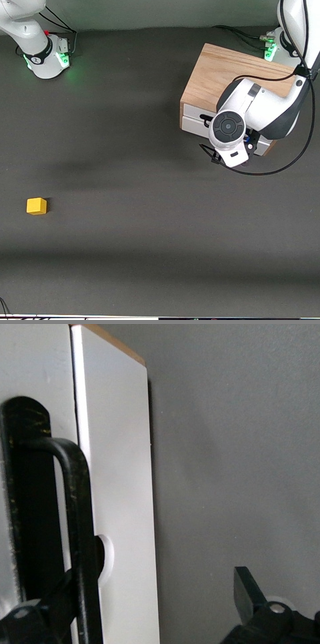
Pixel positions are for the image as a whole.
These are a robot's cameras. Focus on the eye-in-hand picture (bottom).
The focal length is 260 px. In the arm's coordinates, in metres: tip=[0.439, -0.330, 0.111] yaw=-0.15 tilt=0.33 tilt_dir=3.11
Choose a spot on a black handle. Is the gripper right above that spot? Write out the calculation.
Black handle: pixel (74, 524)
Going straight down, the gripper lands at: (203, 530)
Gap right in the image ≈ -0.027 m
Gap up in the image ≈ 0.049 m
Image right, in the arm's axes = (cos(yaw), sin(yaw)) = (cos(-0.15), sin(-0.15)) = (0.989, -0.149)
Image up, in the arm's axes = (-sin(yaw), cos(yaw)) = (0.149, 0.989)
Move = gap right × image right + gap up × image up = -0.027 × (0.989, -0.149) + 0.049 × (0.149, 0.989) = (-0.019, 0.052) m
Target = tip + move = (0.439, -0.330) + (-0.019, 0.052) = (0.420, -0.278) m
Length of the move = √((-0.019)² + 0.052²) = 0.055 m
Lined up (within 0.02 m)? 0.055 ≥ 0.02, so no
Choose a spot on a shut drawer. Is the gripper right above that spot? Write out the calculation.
Shut drawer: pixel (118, 491)
Going straight down, the gripper lands at: (203, 530)
Gap right in the image ≈ -0.050 m
Gap up in the image ≈ 0.053 m
Image right, in the arm's axes = (cos(yaw), sin(yaw)) = (cos(-0.15), sin(-0.15)) = (0.989, -0.149)
Image up, in the arm's axes = (-sin(yaw), cos(yaw)) = (0.149, 0.989)
Move = gap right × image right + gap up × image up = -0.050 × (0.989, -0.149) + 0.053 × (0.149, 0.989) = (-0.042, 0.060) m
Target = tip + move = (0.439, -0.330) + (-0.042, 0.060) = (0.397, -0.270) m
Length of the move = √((-0.042)² + 0.060²) = 0.073 m
Lined up (within 0.02 m)? 0.073 ≥ 0.02, so no
